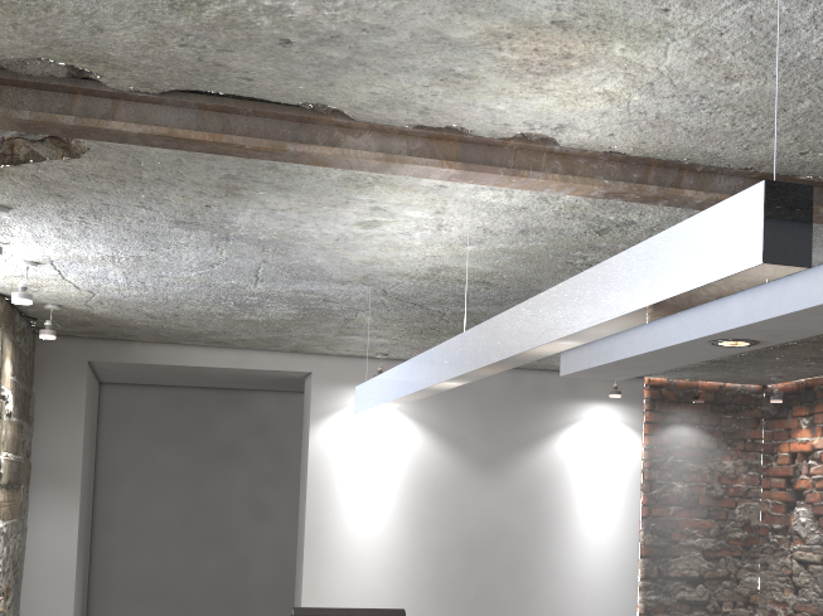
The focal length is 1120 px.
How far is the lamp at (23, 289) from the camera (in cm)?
429.6
